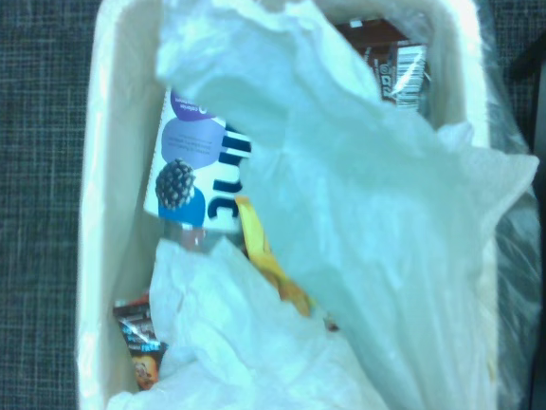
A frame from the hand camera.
Query: Camera-to-pixel (29, 333) range? Use cm. Leave out the unit.
Result: 42.9
Query: Camera-to-pixel (46, 358) range? Use cm. Leave out the unit.
Result: 42.7
Query: Camera-to-pixel (16, 219) range? Use cm. Leave out the unit.
Result: 43.2
